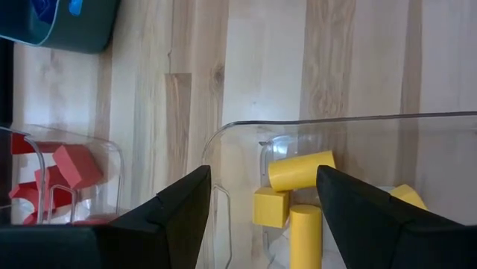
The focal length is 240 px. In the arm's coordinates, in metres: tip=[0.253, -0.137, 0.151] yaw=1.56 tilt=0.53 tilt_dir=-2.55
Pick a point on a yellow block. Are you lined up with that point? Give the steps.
Yellow block: pixel (292, 172)
Where the gripper would land: (293, 166)
Gap right in the image ≈ -0.001 m
Gap up in the image ≈ -0.005 m
Image right, in the arm's axes = (cos(yaw), sin(yaw)) = (cos(1.56), sin(1.56)) = (0.011, 1.000)
Image up, in the arm's axes = (-sin(yaw), cos(yaw)) = (-1.000, 0.011)
Move = gap right × image right + gap up × image up = -0.001 × (0.011, 1.000) + (-0.005) × (-1.000, 0.011) = (0.005, -0.001) m
Target = tip + move = (0.253, -0.137) + (0.005, -0.001) = (0.258, -0.138) m
Length of the move = √(0.005² + (-0.001)²) = 0.005 m
Lined up (within 0.02 m)? 0.005 < 0.02, so yes
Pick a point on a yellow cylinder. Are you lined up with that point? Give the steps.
Yellow cylinder: pixel (305, 214)
Where the gripper would land: (293, 166)
Gap right in the image ≈ 0.009 m
Gap up in the image ≈ -0.045 m
Image right, in the arm's axes = (cos(yaw), sin(yaw)) = (cos(1.56), sin(1.56)) = (0.011, 1.000)
Image up, in the arm's axes = (-sin(yaw), cos(yaw)) = (-1.000, 0.011)
Move = gap right × image right + gap up × image up = 0.009 × (0.011, 1.000) + (-0.045) × (-1.000, 0.011) = (0.045, 0.009) m
Target = tip + move = (0.253, -0.137) + (0.045, 0.009) = (0.298, -0.128) m
Length of the move = √(0.045² + 0.009²) = 0.046 m
Lined up (within 0.02 m)? 0.046 ≥ 0.02, so no
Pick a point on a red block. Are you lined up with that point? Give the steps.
Red block: pixel (73, 158)
Where the gripper would land: (293, 166)
Gap right in the image ≈ -0.293 m
Gap up in the image ≈ 0.008 m
Image right, in the arm's axes = (cos(yaw), sin(yaw)) = (cos(1.56), sin(1.56)) = (0.011, 1.000)
Image up, in the arm's axes = (-sin(yaw), cos(yaw)) = (-1.000, 0.011)
Move = gap right × image right + gap up × image up = -0.293 × (0.011, 1.000) + 0.008 × (-1.000, 0.011) = (-0.011, -0.293) m
Target = tip + move = (0.253, -0.137) + (-0.011, -0.293) = (0.242, -0.430) m
Length of the move = √((-0.011)² + (-0.293)²) = 0.293 m
Lined up (within 0.02 m)? 0.293 ≥ 0.02, so no
